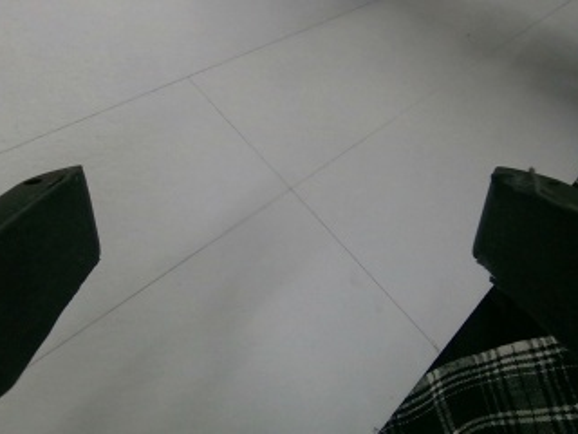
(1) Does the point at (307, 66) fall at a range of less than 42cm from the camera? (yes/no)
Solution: Yes
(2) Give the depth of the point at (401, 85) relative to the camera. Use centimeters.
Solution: 28.0
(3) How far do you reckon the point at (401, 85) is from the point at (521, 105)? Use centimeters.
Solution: 10.2
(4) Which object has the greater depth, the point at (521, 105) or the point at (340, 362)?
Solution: point at (521, 105)
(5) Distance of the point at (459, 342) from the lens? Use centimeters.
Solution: 21.2
